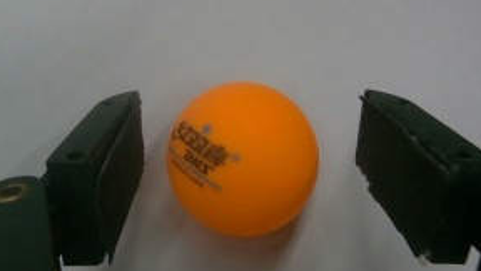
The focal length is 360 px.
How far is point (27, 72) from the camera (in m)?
0.126
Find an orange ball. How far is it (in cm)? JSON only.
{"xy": [243, 158], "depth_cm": 7.9}
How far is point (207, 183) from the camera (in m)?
0.081
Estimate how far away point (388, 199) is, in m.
0.083
